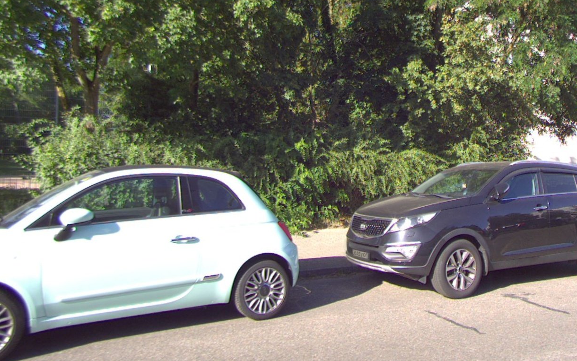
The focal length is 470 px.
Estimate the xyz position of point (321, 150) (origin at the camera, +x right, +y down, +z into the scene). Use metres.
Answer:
(0.74, -0.64, 10.21)

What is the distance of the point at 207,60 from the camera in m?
8.94

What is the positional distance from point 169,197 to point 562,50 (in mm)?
9029

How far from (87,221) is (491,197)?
14.5 ft

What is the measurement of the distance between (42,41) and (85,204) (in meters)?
6.07

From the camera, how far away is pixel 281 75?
9634 millimetres

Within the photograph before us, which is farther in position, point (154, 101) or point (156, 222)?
point (154, 101)

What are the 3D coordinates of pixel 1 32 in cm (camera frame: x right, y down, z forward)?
(-577, -291, 1008)

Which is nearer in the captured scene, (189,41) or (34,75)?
(189,41)

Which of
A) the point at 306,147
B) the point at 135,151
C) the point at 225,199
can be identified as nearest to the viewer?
the point at 225,199

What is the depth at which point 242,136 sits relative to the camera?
9818 mm

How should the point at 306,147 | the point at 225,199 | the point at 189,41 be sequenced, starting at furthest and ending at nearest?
the point at 306,147
the point at 189,41
the point at 225,199

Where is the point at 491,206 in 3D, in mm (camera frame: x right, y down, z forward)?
(2556, 314, 5635)

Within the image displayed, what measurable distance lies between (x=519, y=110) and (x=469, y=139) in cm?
186

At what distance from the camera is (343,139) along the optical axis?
10.7 m

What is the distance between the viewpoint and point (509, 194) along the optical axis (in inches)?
229

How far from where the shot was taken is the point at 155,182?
4523 millimetres

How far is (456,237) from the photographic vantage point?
536cm

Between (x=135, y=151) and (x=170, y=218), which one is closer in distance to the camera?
(x=170, y=218)

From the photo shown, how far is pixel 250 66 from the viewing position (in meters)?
10.1

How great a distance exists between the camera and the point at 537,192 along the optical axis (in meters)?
5.99

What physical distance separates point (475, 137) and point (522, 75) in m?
1.89

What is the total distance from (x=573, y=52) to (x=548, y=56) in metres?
0.57
